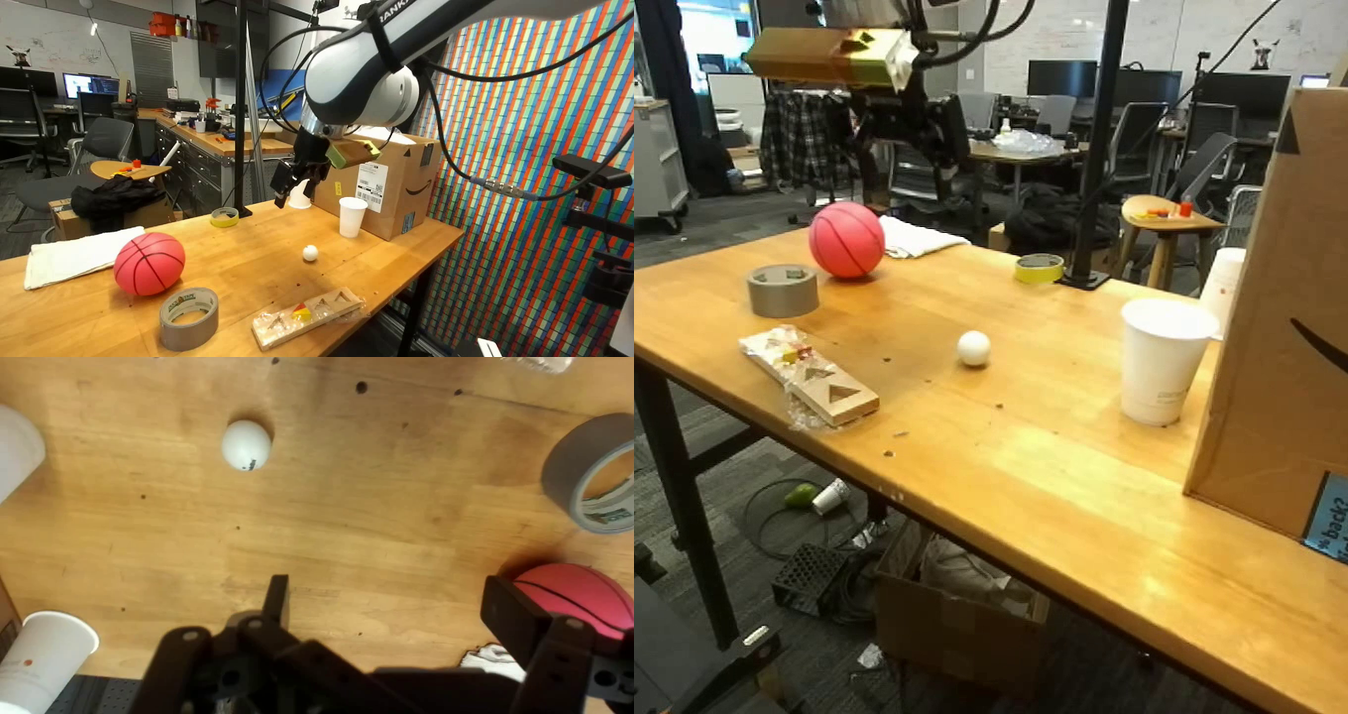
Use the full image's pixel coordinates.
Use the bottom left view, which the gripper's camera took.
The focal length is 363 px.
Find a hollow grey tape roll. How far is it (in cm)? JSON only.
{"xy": [569, 465], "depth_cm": 30.1}
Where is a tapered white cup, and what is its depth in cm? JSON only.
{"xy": [17, 450], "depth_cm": 28.2}
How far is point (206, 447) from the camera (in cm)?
32.0
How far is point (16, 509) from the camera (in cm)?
35.5
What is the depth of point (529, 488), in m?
0.344
